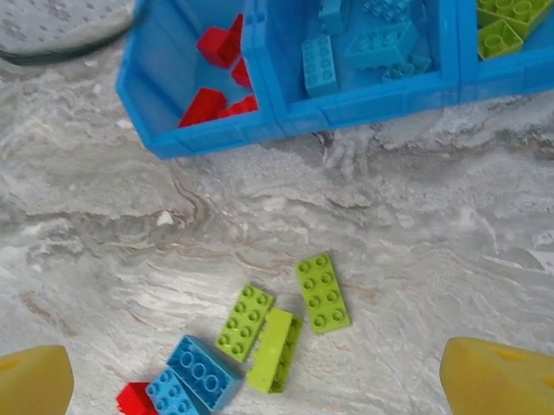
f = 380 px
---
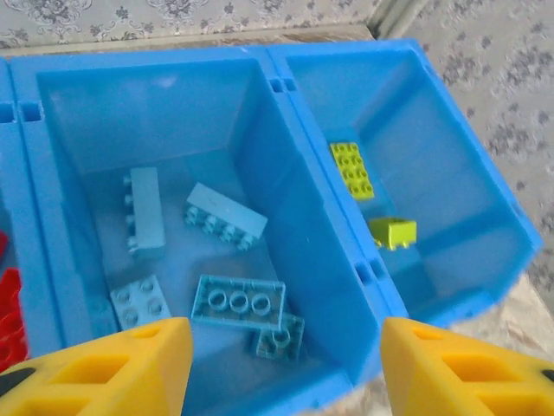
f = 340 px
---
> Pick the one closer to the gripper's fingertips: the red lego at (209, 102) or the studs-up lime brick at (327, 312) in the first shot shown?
the studs-up lime brick
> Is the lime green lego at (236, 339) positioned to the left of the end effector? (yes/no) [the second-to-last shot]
yes
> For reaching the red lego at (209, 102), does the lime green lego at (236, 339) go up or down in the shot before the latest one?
up
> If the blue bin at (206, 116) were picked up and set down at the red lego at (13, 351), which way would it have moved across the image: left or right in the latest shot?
left
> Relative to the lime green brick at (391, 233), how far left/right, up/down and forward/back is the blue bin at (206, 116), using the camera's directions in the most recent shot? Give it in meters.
0.158m left / 0.094m up / 0.043m back
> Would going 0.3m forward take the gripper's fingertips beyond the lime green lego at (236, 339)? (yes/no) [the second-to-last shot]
yes
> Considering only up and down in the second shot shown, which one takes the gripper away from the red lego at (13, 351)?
up
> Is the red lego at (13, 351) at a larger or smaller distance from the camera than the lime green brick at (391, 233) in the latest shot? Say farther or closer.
closer
